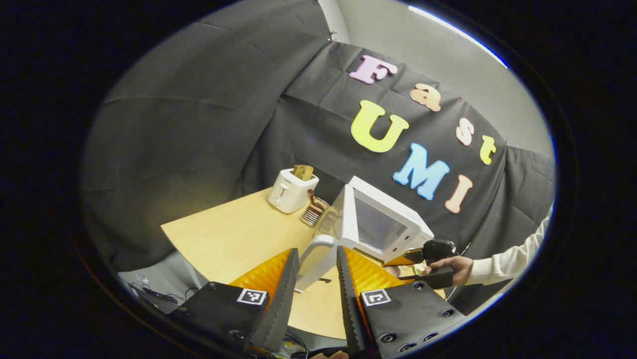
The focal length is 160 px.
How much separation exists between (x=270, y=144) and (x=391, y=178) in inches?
33.44

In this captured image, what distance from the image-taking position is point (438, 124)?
0.824 meters

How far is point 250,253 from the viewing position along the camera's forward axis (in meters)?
0.366

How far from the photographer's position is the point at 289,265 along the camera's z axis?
4.19 inches

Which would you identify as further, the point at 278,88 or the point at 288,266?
the point at 278,88

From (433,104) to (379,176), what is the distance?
0.780 metres

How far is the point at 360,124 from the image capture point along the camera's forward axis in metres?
0.936

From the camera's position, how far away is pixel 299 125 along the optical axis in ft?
3.236

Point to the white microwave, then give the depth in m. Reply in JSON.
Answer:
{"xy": [398, 219], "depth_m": 0.519}

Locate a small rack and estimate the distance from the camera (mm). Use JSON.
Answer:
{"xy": [313, 214], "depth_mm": 658}

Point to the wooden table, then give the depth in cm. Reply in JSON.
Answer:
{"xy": [234, 239], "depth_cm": 38.0}

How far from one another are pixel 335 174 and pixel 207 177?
31.15 inches

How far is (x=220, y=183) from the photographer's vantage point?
2.813 ft

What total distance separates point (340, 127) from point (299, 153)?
32.9 centimetres

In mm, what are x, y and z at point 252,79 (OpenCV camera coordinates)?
(-358, -633, 619)

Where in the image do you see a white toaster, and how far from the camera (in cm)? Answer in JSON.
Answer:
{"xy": [291, 192], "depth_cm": 62.7}

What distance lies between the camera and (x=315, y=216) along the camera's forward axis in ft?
2.158

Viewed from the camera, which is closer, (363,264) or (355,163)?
(363,264)

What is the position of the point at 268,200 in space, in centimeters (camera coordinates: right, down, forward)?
(-21.6, 8.0, 65.5)

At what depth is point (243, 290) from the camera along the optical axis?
0.202 feet

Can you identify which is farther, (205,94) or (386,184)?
(386,184)
